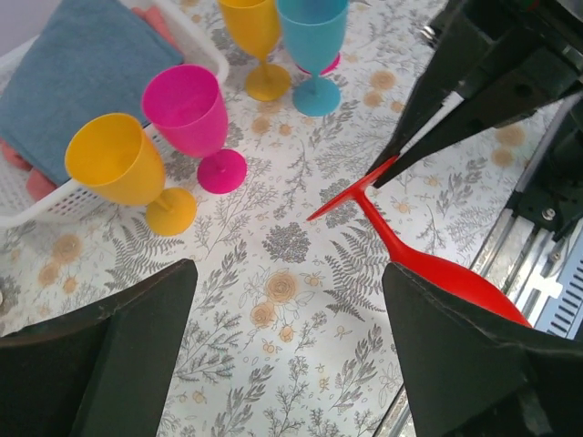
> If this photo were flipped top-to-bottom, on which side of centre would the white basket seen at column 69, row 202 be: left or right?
left
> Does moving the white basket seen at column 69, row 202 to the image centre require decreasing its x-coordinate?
no
